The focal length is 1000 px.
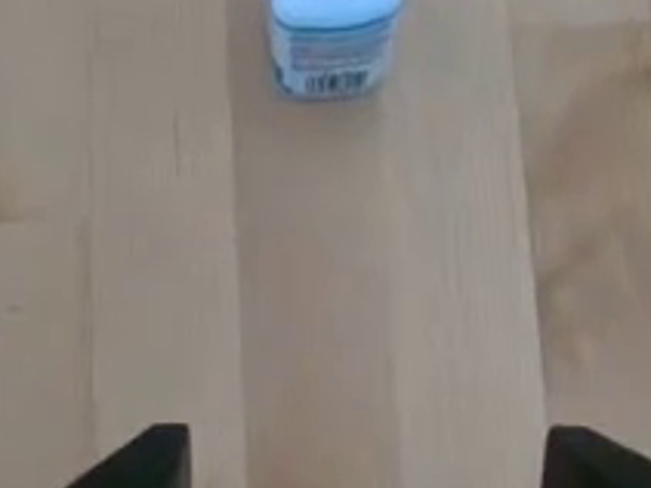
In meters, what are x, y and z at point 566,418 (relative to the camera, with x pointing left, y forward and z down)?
(-0.075, 0.314, 0.055)

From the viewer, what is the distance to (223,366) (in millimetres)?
314

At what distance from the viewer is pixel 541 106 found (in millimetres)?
336

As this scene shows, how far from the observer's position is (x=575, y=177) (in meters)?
0.331

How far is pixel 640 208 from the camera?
33.0 centimetres

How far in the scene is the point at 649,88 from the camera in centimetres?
33.9

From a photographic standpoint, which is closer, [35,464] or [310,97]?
[35,464]

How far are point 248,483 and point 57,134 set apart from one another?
0.130 metres

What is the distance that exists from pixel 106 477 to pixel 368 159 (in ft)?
0.819

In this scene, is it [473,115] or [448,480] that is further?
[473,115]

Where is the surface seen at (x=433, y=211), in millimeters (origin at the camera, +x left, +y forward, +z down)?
(-34, 328, -10)

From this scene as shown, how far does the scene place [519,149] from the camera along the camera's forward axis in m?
0.333

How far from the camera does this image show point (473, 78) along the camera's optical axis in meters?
0.338

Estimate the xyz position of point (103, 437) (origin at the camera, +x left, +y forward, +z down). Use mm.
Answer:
(70, 308, 60)

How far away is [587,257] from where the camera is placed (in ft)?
1.068

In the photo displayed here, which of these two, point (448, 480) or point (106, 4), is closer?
point (448, 480)

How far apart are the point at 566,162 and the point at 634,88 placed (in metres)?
0.034

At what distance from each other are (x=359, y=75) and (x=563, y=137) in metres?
0.070

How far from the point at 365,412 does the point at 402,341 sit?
2.5cm

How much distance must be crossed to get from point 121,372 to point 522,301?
5.08 inches

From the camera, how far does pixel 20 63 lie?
335 millimetres
